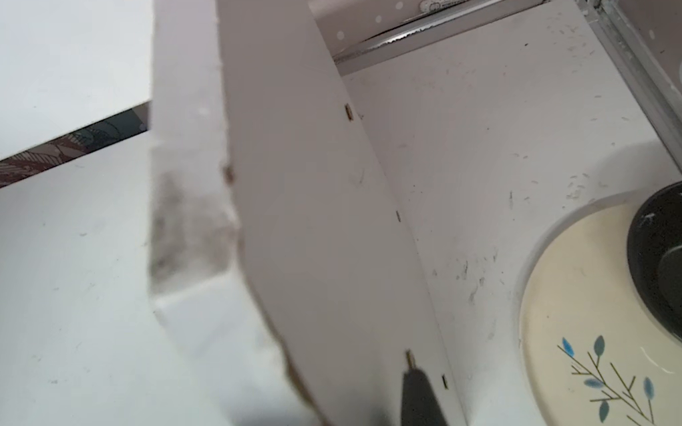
The camera is separated from pixel (357, 41) by 0.568 m.
The range from the camera to pixel (591, 16) is 0.448 m.
The camera sees pixel (389, 2) at a depth of 0.524 m.
Relative to the camera, pixel (134, 358) sits at a depth of 0.181 m.
